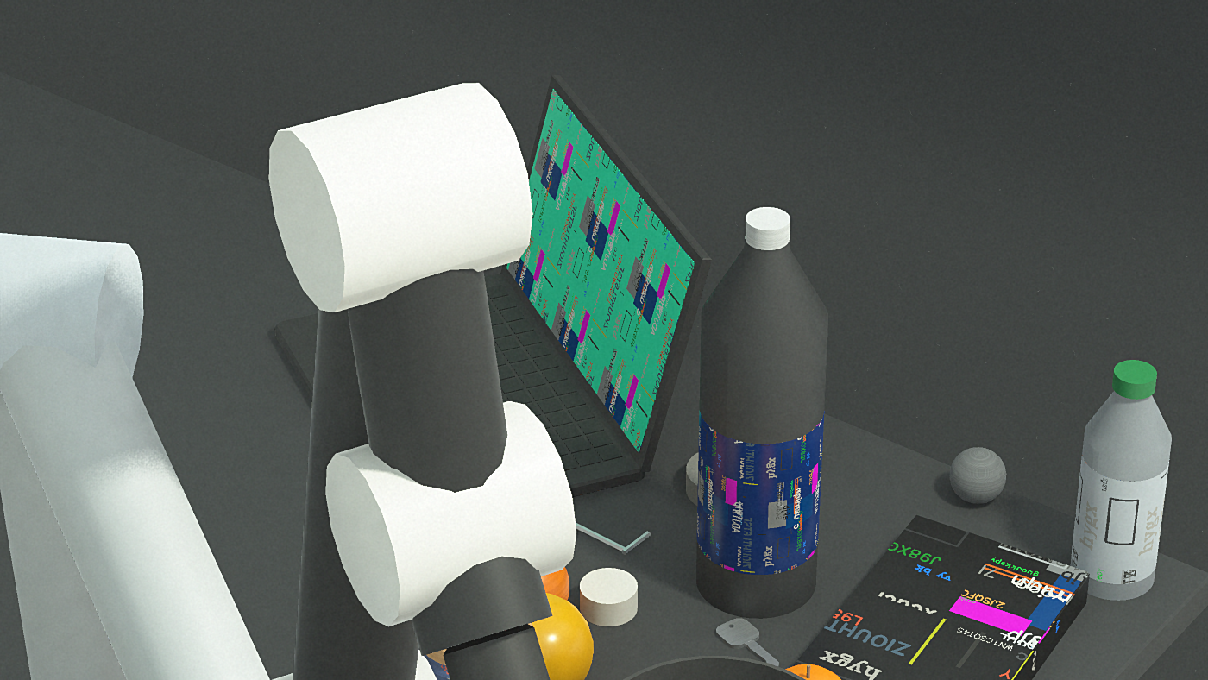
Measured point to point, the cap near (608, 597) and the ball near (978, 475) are 0.31 m apart.
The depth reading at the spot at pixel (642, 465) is 2.32 m.
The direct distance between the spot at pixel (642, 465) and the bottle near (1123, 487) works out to 0.38 m.
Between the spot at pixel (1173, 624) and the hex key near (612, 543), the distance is 0.41 m.
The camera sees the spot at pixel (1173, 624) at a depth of 2.20 m.
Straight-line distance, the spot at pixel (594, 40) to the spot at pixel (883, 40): 0.32 m.
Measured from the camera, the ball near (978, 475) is 2.27 m away.
